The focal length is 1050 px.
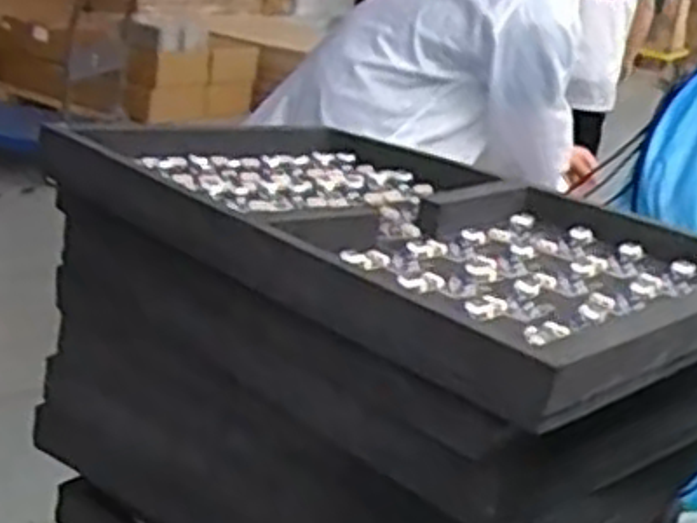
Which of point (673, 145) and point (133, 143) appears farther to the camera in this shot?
point (673, 145)

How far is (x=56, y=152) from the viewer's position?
2.308 feet

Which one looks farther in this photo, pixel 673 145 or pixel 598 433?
pixel 673 145

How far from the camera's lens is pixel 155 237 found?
653mm

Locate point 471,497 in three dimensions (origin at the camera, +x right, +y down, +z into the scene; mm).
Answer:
(63, 121, 543)

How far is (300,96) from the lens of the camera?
6.168 feet

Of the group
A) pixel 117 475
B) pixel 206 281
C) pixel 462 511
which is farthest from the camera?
pixel 117 475

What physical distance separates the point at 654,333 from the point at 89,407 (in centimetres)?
43.9

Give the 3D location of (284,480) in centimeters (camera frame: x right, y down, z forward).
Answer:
(-4.1, 14.1, 67.5)

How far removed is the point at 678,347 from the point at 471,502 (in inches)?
5.36

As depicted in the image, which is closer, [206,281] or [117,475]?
[206,281]

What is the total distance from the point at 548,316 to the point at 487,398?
4.65 inches

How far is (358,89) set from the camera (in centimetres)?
189.6

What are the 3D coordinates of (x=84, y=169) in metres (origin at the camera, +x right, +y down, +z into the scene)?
(-0.173, -0.060, 0.687)

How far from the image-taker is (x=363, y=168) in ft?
2.838

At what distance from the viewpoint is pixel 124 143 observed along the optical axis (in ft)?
2.409

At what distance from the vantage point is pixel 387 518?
62.1cm

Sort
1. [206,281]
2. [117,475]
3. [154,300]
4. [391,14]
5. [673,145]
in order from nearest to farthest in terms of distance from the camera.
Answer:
[206,281] < [154,300] < [117,475] < [673,145] < [391,14]

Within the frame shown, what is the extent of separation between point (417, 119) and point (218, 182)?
1.230m

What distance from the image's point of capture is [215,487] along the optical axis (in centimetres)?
72.6

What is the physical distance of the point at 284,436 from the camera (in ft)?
2.141

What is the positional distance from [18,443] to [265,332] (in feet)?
4.824

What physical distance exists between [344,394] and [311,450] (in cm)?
7.1
